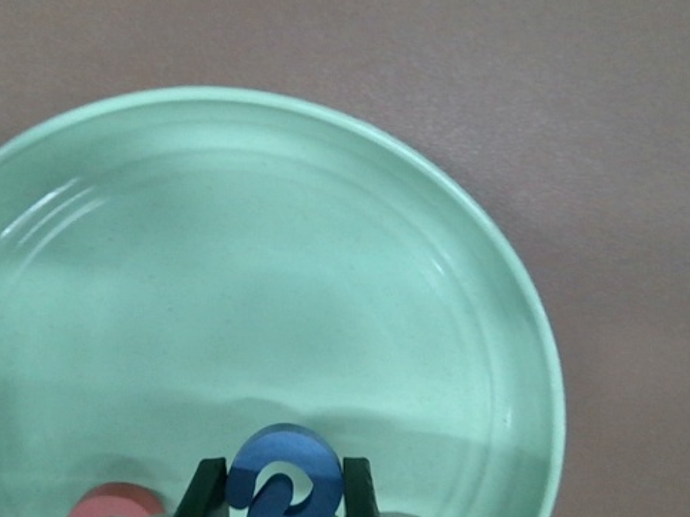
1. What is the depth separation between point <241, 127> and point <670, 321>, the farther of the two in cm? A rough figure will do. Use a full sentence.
Subtracting the depth of point <241, 127> from that of point <670, 321> gives 3 centimetres.
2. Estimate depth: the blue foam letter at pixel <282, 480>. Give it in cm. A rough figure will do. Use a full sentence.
The camera is separated from the blue foam letter at pixel <282, 480> by 14 centimetres.
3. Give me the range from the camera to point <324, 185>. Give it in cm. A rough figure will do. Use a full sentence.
Point <324, 185> has a depth from the camera of 16 centimetres.
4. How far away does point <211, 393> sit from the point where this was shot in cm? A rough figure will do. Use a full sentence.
The range from the camera to point <211, 393> is 17 centimetres.
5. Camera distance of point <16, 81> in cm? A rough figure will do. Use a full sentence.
The depth of point <16, 81> is 16 centimetres.
